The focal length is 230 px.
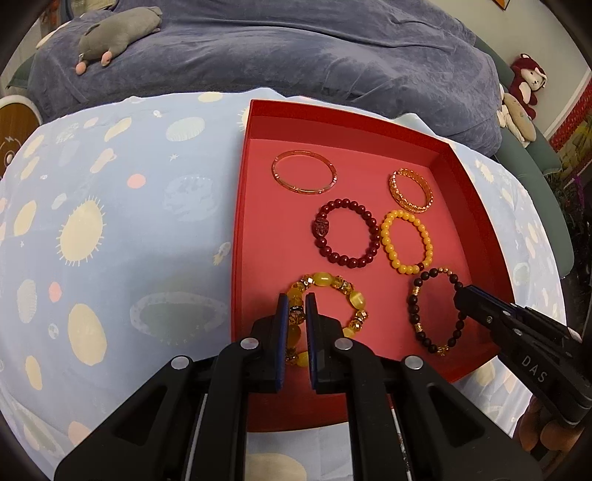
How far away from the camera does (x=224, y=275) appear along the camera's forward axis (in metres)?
0.151

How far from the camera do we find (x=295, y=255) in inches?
6.62

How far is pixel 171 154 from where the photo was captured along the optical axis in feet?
0.625

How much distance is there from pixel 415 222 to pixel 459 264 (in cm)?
7.2

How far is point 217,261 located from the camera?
155mm

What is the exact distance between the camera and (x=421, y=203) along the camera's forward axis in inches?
8.88

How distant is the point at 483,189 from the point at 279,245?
1.240ft

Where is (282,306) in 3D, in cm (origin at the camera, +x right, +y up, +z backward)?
(-0.7, -3.2, -10.7)

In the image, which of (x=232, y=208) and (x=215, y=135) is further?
(x=215, y=135)

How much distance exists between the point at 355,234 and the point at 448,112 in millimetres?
911

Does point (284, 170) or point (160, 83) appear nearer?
point (284, 170)

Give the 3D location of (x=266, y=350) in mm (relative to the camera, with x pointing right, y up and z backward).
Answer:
(-11, -41, -77)

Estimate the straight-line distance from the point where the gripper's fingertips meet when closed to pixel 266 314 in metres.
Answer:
0.028

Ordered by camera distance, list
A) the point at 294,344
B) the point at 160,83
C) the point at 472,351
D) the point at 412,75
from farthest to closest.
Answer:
the point at 412,75 → the point at 160,83 → the point at 472,351 → the point at 294,344

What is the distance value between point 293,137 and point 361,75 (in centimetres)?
61.0

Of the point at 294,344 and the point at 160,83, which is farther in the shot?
the point at 160,83

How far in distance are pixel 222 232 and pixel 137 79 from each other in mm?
759

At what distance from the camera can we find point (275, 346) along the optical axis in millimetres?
79

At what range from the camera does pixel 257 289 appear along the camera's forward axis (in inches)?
5.92

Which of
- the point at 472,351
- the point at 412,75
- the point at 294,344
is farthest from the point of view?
the point at 412,75

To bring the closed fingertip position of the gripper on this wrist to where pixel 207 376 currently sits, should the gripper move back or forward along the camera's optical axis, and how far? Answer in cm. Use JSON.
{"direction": "back", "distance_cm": 6.4}

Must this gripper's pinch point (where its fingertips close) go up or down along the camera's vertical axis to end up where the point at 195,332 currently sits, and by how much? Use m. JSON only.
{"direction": "down", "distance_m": 0.025}

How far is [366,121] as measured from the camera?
204 mm

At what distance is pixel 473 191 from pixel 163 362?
0.323 meters

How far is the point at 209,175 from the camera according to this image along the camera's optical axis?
0.188 meters

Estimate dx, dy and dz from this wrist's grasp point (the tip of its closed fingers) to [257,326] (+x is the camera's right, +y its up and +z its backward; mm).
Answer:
(-17, -2, 37)

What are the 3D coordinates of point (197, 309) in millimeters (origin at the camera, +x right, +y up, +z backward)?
(-66, -46, -137)
